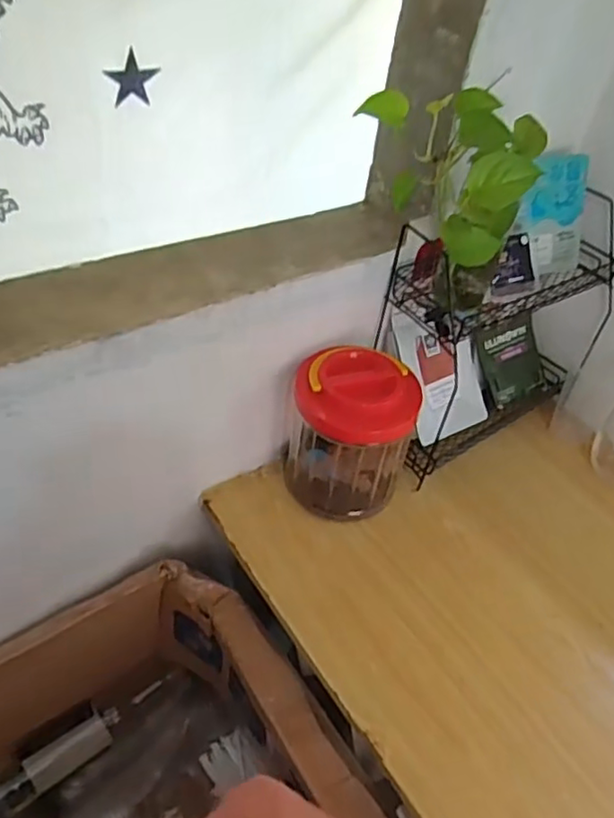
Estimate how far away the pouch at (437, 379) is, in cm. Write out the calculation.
Opposite edges: (401, 313), (443, 439)
Physical span ≈ 17.6 cm
Apparent span = √((443 - 401)² + (439 - 313)²) = 133 px
Focal length ≈ 640 px
Depth = focal length · physical span / apparent span = 640 · 17.6 / 133 = 84.7 cm
